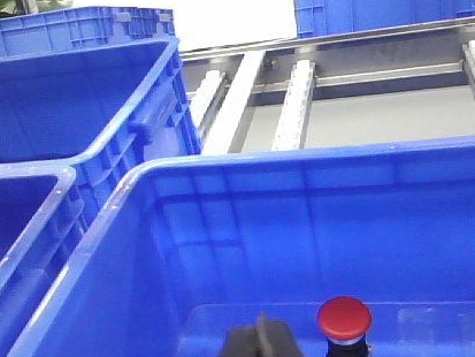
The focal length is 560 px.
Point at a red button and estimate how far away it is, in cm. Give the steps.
Position in the image: (344, 316)
Edge pixels: (327, 302), (361, 335)
Apparent size = sqrt((361 - 327)**2 + (335 - 302)**2) = 47 px
True size ~ 3.5 cm
Depth = focal length * true size / apparent size = 560 * 3.5 / 47 = 41.7 cm
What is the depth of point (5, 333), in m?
0.370
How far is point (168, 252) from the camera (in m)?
0.506
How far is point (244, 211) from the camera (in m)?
0.478
